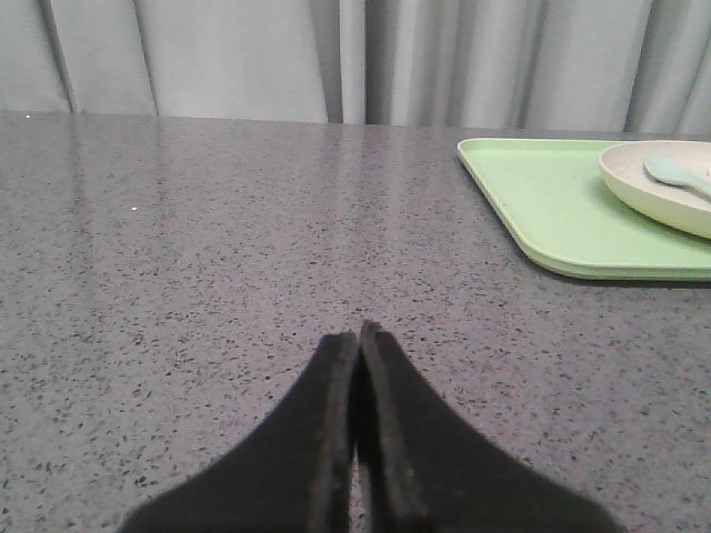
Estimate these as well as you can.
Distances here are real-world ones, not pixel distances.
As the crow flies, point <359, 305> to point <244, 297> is 0.060 metres.
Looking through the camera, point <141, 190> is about 0.418 metres away.
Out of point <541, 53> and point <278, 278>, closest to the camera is point <278, 278>.
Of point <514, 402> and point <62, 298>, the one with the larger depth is point <62, 298>.
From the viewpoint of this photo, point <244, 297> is 0.284 metres away.
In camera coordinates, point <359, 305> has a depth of 0.279 metres.
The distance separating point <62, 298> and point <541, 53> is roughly 0.576 metres.
